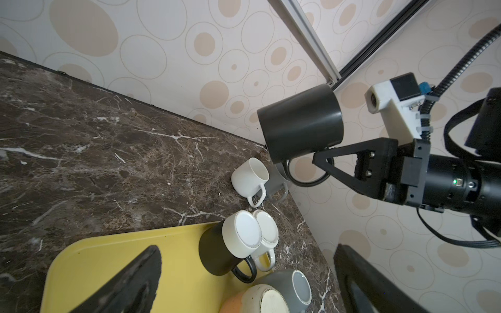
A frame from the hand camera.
Q: What's the approach-axis offset to the grey mug seen at x=287, y=281 from the fingertips?
A: About 13 cm.
Q: What's the approach-axis offset to the yellow tray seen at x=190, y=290 from the fingertips?
A: About 11 cm.
Q: What's the approach-axis offset to the white cup seen at x=249, y=176 from the fingertips?
A: About 36 cm.
Q: What's the approach-axis offset to the black mug seen at x=228, y=242 from the fingertips?
A: About 15 cm.
Q: What's the left-right separation from the fingertips to the grey mug seen at x=287, y=281?
A: Should be 8 cm right.
Q: Is the yellow tray leftward or rightward of the gripper?
A: Left for the yellow tray.
Q: Need to know: does aligning with the black mug seen at x=228, y=242 require a leftward move of the jaws? Return a boolean.
A: true
